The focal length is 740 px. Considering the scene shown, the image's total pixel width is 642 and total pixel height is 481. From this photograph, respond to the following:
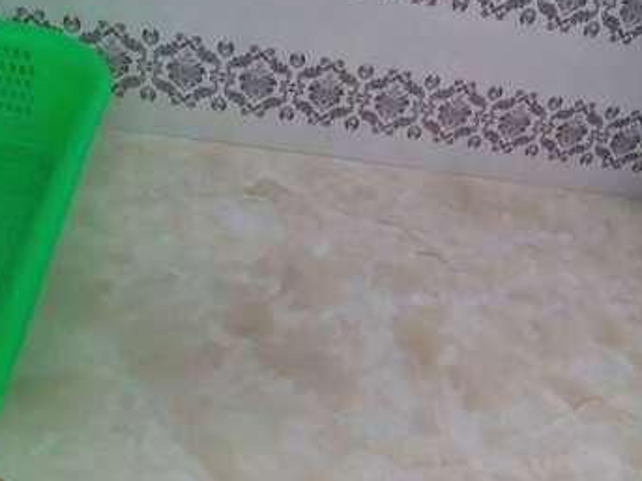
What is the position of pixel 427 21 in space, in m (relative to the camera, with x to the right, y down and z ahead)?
(0.088, -0.180, 0.604)

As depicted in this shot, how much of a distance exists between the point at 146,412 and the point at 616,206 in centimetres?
51.1

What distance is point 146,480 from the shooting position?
45.5 cm

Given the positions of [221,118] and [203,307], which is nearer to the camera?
[203,307]

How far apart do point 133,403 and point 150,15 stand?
0.302 metres

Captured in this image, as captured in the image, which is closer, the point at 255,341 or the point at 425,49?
the point at 255,341

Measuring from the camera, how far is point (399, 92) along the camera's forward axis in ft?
2.145

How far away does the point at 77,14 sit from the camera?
1.937ft

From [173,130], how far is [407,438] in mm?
347

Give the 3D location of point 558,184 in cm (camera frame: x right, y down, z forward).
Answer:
(24.4, -5.7, 73.8)

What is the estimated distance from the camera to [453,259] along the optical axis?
640 millimetres

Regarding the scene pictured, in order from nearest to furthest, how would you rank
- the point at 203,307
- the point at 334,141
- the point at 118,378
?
the point at 118,378 → the point at 203,307 → the point at 334,141

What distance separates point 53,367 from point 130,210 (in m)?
0.156

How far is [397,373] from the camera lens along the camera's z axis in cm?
54.4

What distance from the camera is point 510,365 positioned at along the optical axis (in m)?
0.570

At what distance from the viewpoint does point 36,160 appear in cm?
61.2

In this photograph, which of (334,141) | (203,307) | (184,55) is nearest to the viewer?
(203,307)

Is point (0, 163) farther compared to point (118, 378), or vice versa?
point (0, 163)

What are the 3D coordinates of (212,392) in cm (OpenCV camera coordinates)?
(-7.3, 10.3, 50.6)

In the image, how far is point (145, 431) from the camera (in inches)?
18.81

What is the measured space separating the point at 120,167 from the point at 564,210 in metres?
0.420

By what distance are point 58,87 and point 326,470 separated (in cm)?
35.5

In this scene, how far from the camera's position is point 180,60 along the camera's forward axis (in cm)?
62.4
